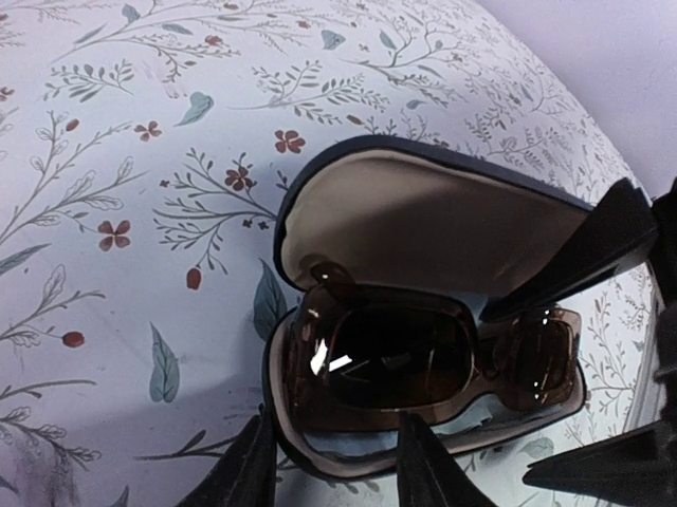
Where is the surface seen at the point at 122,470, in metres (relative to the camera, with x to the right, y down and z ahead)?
(-0.067, 0.070, 0.085)

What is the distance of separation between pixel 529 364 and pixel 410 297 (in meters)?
0.063

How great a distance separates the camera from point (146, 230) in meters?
0.124

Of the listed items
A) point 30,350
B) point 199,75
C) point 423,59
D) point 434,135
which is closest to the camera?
point 30,350

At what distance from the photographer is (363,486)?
4.36 inches

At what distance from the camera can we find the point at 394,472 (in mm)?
95

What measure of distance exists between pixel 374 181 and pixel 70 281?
0.109 metres

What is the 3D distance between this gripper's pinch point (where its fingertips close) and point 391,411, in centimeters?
1.9

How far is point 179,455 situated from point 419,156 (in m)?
0.116

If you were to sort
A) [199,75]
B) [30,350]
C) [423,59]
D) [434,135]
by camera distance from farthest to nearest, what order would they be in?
1. [423,59]
2. [434,135]
3. [199,75]
4. [30,350]

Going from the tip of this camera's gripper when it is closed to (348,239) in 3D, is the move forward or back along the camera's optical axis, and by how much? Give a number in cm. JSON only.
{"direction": "forward", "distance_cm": 1.9}

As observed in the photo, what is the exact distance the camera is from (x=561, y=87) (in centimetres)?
45.0

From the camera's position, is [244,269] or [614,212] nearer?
[614,212]

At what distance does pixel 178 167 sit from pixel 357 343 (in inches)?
4.08

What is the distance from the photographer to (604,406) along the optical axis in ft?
0.582

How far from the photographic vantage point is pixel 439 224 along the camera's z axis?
4.44 inches

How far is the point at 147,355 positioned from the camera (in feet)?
0.345

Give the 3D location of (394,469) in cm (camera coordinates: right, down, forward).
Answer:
(1.7, 6.6, 9.3)

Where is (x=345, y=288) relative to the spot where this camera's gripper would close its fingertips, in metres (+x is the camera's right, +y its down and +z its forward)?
(0.003, -0.040, 0.013)

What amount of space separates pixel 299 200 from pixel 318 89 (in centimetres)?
13.4

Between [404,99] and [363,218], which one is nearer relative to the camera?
[363,218]

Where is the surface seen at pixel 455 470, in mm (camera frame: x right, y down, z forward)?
(25, 47, 64)

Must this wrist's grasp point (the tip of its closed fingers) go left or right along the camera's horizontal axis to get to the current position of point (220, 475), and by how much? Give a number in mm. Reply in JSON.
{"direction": "left", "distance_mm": 24}

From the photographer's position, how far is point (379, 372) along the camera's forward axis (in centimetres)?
10.3

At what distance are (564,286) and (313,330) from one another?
8.6cm

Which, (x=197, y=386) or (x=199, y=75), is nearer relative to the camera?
(x=197, y=386)

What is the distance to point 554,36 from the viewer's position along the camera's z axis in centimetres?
45.6
